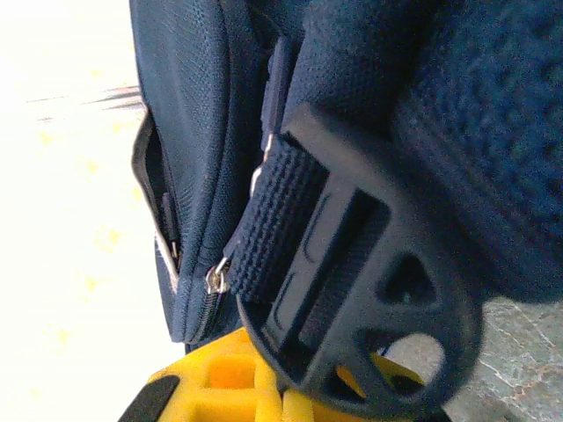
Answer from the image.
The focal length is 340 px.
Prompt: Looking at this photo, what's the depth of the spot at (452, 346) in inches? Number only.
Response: 1.8

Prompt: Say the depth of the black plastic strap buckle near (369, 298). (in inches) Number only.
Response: 2.0

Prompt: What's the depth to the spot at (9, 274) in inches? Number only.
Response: 22.9

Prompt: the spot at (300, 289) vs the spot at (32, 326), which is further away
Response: spot at (32, 326)

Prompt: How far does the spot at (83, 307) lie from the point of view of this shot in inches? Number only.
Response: 24.1

